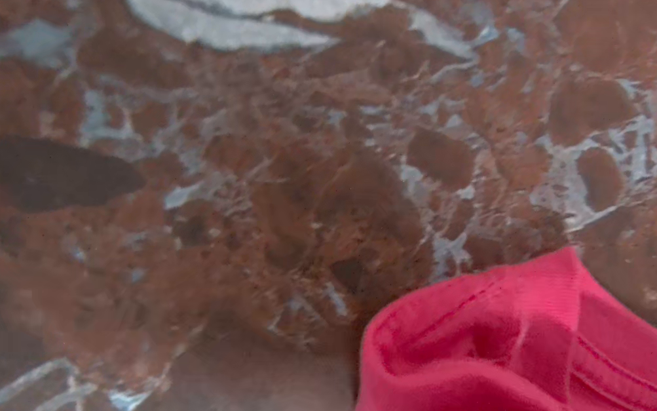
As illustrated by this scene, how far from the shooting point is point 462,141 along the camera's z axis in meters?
0.123

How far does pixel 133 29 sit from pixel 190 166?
0.029 m

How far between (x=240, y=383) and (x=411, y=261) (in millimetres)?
55

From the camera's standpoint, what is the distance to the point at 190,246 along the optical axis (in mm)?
116

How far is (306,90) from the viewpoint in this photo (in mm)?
118

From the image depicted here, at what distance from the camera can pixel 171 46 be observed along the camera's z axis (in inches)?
4.49

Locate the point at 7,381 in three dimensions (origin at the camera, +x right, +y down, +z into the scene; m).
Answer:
(-0.071, 0.038, 0.112)

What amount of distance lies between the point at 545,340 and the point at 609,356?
0.035 m

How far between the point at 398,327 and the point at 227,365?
0.045m

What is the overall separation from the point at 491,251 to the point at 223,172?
0.250 ft

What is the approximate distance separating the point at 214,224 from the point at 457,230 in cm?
6.5

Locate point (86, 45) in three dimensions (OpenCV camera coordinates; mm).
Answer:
(-50, -31, 112)

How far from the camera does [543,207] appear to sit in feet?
0.416

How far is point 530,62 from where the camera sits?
125 millimetres

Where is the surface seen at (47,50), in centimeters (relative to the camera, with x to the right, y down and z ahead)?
(-5.7, -2.9, 11.1)

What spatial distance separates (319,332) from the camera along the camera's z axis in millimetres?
120

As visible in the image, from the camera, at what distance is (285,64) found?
0.117 metres

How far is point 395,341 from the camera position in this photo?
0.375 ft
